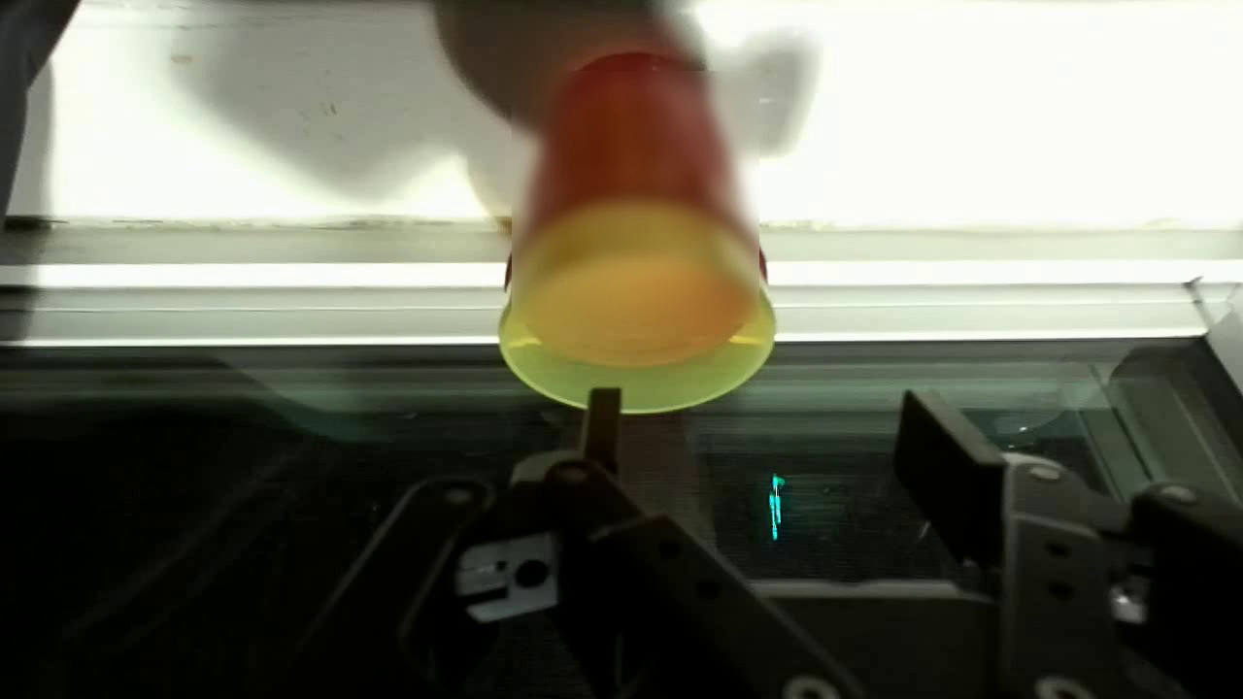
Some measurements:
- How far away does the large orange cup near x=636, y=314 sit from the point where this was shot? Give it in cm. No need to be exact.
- 18 centimeters
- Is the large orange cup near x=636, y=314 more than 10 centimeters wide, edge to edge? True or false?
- False
